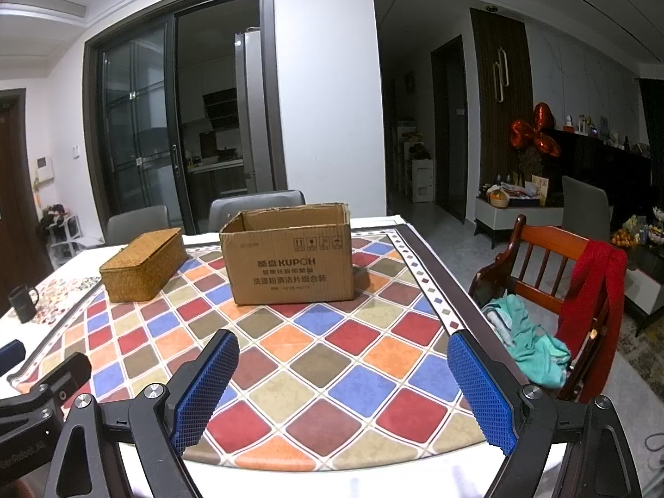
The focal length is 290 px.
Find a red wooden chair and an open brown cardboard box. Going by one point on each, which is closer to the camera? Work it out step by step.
Red wooden chair: pixel (568, 241), depth ≈ 55.6 cm
Open brown cardboard box: pixel (293, 255), depth ≈ 47.3 cm
Comparison: 47.3 < 55.6
Closer: open brown cardboard box
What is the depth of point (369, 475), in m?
0.219
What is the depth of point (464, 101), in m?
2.431
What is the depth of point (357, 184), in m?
1.652
